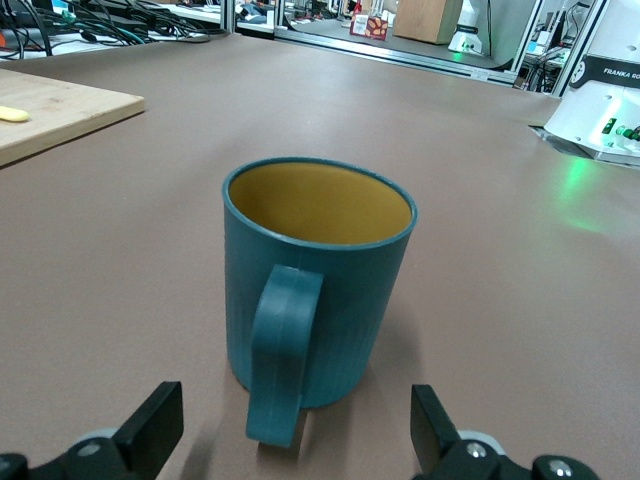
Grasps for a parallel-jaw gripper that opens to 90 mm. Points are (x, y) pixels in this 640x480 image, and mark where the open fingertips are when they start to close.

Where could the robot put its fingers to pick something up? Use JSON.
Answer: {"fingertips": [[212, 239], [412, 276]]}

